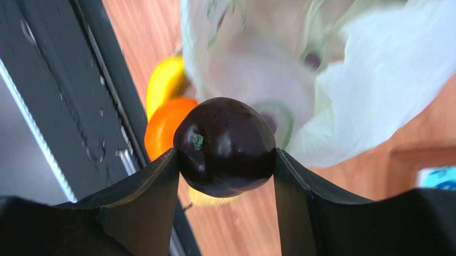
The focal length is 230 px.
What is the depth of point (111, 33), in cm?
29.9
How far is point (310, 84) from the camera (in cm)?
29.4
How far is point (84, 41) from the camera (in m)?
0.296
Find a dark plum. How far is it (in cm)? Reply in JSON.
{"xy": [224, 144], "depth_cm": 12.5}
